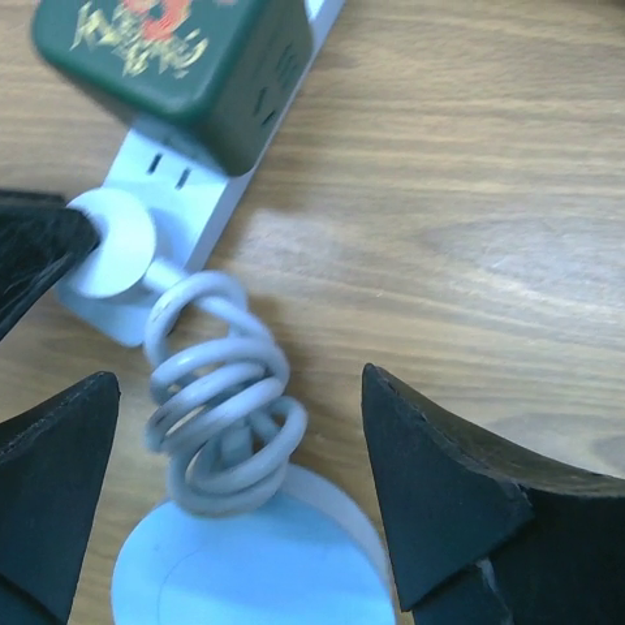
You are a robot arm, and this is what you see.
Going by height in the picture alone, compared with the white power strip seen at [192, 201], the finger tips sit lower.
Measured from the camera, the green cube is 130 millimetres away.
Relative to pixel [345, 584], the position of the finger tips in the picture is higher.
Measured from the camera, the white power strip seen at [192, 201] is 193 millimetres away.
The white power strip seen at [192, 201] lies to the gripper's left.
